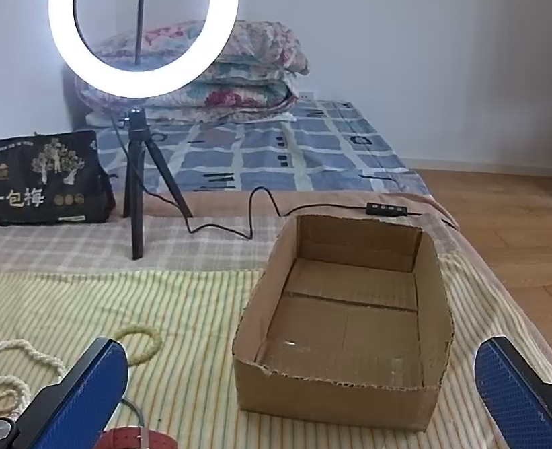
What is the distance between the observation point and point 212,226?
622 mm

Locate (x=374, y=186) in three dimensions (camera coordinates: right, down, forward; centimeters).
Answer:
(20.0, -7.8, 82.5)

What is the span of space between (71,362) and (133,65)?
14.68 inches

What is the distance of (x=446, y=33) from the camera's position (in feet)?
5.171

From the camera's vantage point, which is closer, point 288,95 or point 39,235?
point 39,235

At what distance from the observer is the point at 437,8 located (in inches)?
60.09

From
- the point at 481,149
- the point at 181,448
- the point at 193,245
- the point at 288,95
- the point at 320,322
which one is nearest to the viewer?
the point at 181,448

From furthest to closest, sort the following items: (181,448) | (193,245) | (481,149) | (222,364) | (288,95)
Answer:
(481,149)
(288,95)
(193,245)
(222,364)
(181,448)

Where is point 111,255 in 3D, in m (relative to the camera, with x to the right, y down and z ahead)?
(-0.230, 0.043, 0.549)

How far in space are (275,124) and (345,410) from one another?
1.068 meters

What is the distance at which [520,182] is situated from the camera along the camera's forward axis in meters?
1.761

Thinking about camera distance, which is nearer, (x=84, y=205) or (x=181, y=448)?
(x=181, y=448)

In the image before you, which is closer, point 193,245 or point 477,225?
point 193,245

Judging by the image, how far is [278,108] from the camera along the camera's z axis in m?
1.282

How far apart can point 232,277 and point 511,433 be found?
0.437 m

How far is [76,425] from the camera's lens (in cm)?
7.6

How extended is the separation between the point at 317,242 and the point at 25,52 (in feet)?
3.214

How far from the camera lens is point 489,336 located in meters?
0.392

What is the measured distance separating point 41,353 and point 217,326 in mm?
194

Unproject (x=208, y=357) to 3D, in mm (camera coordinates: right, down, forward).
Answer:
(-66, 127, 379)

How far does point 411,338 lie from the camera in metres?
0.398

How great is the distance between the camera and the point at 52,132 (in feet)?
3.717

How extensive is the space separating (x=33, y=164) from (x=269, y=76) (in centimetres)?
81.7
